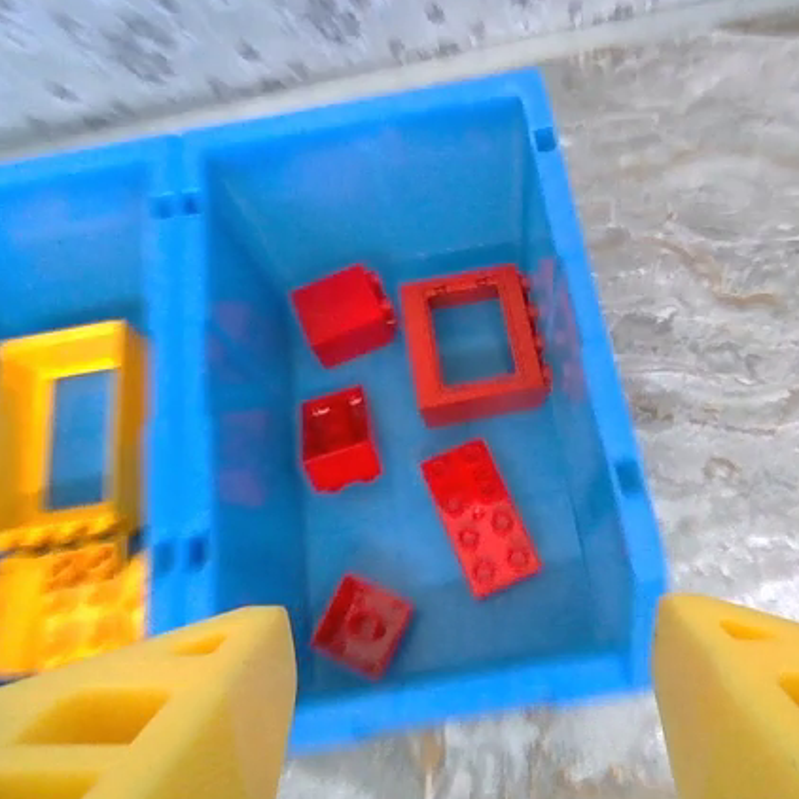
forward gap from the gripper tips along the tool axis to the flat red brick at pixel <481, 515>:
19.3cm
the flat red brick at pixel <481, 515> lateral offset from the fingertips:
Right by 0.7cm
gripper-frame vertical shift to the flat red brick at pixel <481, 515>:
Down by 12.9cm
